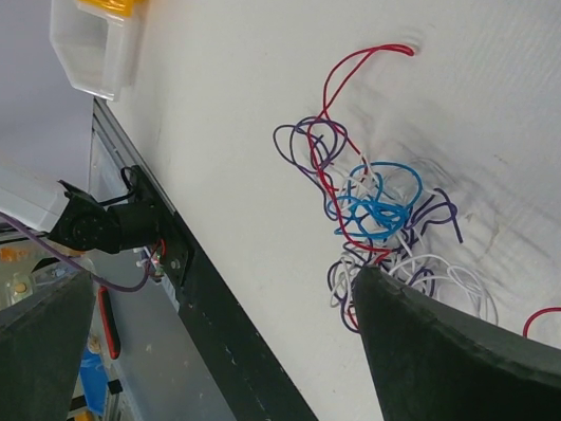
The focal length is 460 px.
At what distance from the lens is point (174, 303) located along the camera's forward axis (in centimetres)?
61.4

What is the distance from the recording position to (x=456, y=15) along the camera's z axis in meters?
0.26

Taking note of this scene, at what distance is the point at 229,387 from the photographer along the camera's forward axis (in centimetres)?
52.0

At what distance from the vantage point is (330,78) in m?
0.34

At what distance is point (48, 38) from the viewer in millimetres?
683

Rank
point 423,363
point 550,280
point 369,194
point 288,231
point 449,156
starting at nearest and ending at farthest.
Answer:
point 423,363 → point 550,280 → point 449,156 → point 369,194 → point 288,231

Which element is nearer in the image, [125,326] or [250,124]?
[250,124]

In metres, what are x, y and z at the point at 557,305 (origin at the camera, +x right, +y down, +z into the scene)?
(0.136, 0.047, 0.242)

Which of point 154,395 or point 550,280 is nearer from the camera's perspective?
point 550,280

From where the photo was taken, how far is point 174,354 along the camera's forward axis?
25.18 inches

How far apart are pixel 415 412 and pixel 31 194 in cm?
50.0

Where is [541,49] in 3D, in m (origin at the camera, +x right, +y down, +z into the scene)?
(0.123, -0.077, 0.234)

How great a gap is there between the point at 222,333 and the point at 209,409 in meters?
0.13

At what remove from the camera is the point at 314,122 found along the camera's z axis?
0.36 meters

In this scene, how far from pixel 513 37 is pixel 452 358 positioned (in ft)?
0.68

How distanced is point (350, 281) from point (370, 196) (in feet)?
0.23

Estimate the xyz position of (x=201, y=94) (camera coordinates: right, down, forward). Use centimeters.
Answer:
(-8.6, -12.4, 48.6)

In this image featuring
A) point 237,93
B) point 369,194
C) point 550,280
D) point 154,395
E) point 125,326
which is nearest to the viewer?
point 550,280

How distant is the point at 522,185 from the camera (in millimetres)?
248

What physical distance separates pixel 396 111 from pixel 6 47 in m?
0.64

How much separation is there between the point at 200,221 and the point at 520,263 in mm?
351

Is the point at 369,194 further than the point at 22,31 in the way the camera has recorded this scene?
No

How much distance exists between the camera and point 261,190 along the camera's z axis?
16.70 inches
